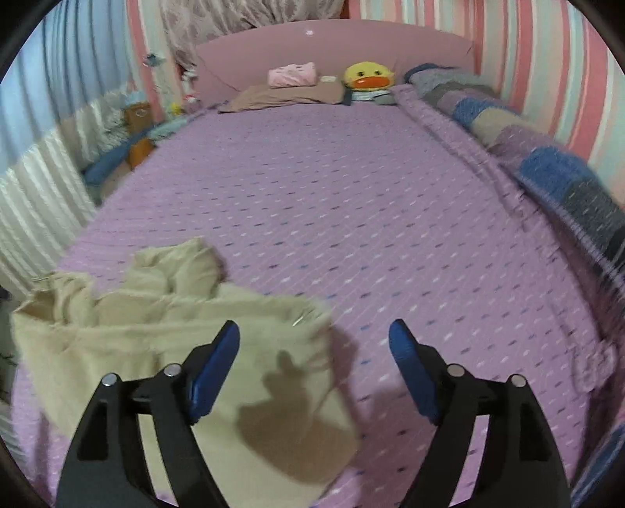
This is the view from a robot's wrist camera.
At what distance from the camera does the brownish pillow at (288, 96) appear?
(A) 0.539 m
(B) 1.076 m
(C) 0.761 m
(B)

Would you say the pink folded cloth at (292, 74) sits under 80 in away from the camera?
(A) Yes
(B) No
(A)

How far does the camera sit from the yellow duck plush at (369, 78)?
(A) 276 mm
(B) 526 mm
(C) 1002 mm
(C)

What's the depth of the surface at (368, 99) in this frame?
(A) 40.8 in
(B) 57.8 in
(A)

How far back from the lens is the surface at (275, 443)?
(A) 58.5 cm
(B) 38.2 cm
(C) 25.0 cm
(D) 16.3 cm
(D)

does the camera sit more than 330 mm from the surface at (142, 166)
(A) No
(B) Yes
(B)

